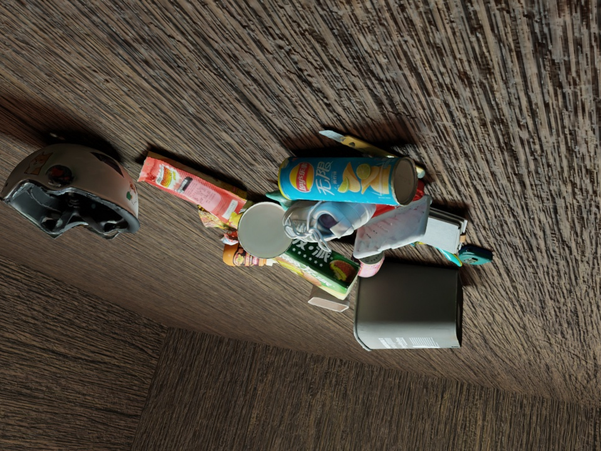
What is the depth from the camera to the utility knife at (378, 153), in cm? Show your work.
Opposite edges: (324, 130), (425, 174)
True size across the line of sight ≈ 16.3 cm
Apparent size = √((425 − 324)² + (174 − 130)²) = 110 px
Focal length ≈ 570 px
Distance from the camera = focal length × true size ÷ apparent size = 570 × 16.3 ÷ 110 = 84.5 cm
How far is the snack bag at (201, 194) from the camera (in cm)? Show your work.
Opposite edges: (144, 160), (245, 210)
True size across the line of sight ≈ 21.9 cm
Apparent size = √((245 − 144)² + (210 − 160)²) = 113 px
Distance from the camera = focal length × true size ÷ apparent size = 570 × 21.9 ÷ 113 = 110.5 cm
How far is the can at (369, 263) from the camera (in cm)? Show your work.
Opposite edges: (357, 259), (384, 259)
True size across the line of sight ≈ 5.8 cm
Apparent size = 384 − 357 = 27 px
Distance from the camera = focal length × true size ÷ apparent size = 570 × 5.8 ÷ 27 = 122.4 cm
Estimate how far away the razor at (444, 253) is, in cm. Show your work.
Opposite edges: (413, 242), (462, 264)
True size across the line of sight ≈ 10.7 cm
Apparent size = √((462 − 413)² + (264 − 242)²) = 54 px
Distance from the camera = focal length × true size ÷ apparent size = 570 × 10.7 ÷ 54 = 112.9 cm
